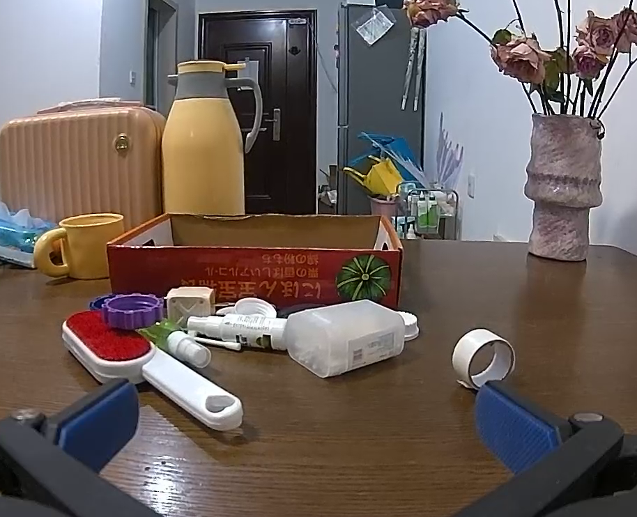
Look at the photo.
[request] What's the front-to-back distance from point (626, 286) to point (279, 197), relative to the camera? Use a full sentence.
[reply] Behind point (626, 286), at a greater camera distance, sits point (279, 197), by 4.50 metres.
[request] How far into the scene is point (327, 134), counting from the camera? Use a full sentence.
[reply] The depth of point (327, 134) is 4.98 metres.
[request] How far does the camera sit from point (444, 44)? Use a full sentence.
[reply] The camera sees point (444, 44) at a depth of 2.58 metres.
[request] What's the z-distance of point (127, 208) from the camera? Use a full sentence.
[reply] The range from the camera to point (127, 208) is 0.81 metres.
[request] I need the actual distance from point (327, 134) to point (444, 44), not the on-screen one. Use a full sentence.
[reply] The distance from point (327, 134) to point (444, 44) is 2.48 metres.
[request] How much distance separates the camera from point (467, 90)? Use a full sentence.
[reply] From the lens, point (467, 90) is about 2.18 metres away.
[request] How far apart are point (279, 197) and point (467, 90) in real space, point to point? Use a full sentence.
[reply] A string stretched from point (279, 197) to point (467, 90) would measure 3.17 metres.
